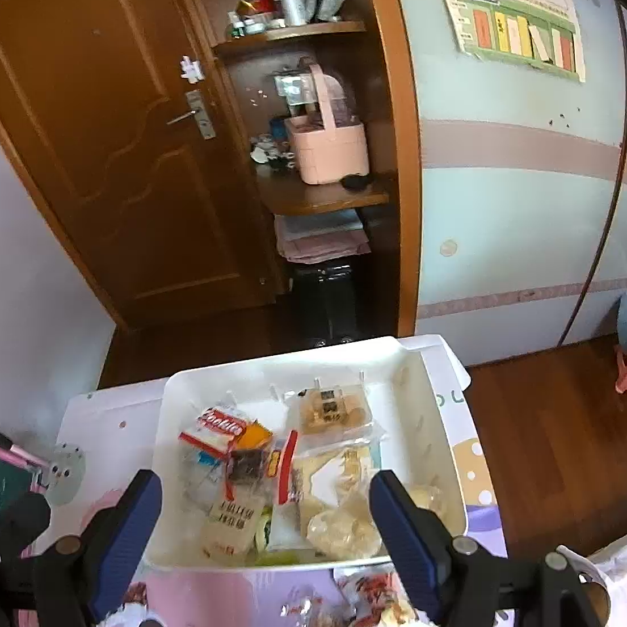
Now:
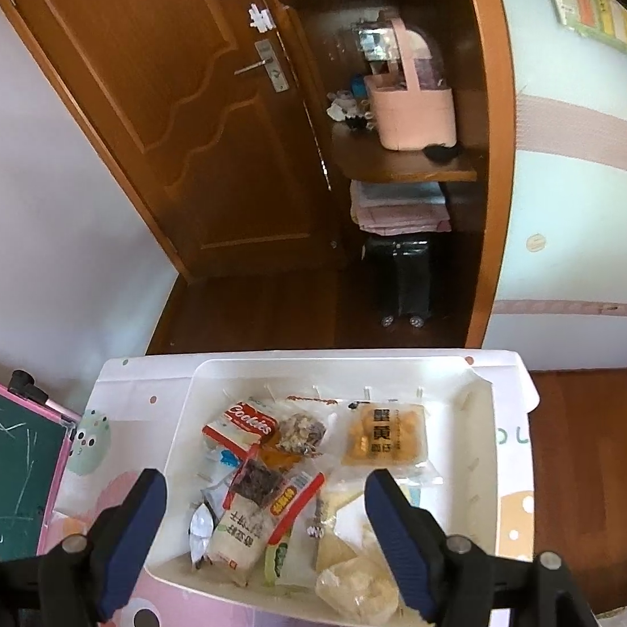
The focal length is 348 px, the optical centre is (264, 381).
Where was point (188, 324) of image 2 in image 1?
[128, 374]
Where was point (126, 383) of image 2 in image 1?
[93, 415]
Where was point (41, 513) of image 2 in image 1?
hidden
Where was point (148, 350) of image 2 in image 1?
hidden
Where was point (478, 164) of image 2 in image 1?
[389, 187]
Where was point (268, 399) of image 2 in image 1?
[232, 404]
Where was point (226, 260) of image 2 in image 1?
[161, 307]
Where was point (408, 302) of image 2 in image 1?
[337, 324]
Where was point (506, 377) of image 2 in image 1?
[435, 353]
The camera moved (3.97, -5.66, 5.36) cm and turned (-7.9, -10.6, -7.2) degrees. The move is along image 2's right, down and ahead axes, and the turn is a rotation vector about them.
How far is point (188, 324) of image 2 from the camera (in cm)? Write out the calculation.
In image 1: (128, 374)
Lens distortion: too large to triangulate
Estimated depth: about 158.2 cm
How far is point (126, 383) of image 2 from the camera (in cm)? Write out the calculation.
In image 1: (93, 415)
Lens distortion: too large to triangulate
Estimated depth: about 55.5 cm
